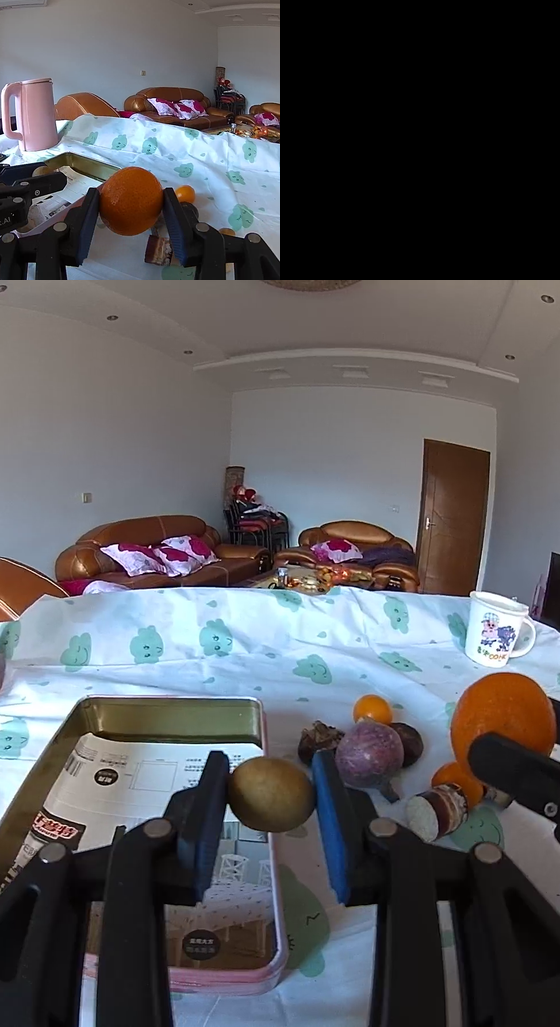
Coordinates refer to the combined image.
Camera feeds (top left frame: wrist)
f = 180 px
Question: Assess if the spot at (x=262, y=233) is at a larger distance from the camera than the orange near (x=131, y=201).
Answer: Yes.

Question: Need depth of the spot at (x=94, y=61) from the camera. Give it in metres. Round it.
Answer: 2.48 metres.

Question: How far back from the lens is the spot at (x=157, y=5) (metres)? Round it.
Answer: 2.80 metres.

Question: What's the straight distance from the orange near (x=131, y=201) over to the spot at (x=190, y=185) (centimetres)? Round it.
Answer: 27 centimetres.

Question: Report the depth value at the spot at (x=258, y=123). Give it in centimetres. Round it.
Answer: 282 centimetres.

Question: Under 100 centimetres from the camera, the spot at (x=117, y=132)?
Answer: Yes.

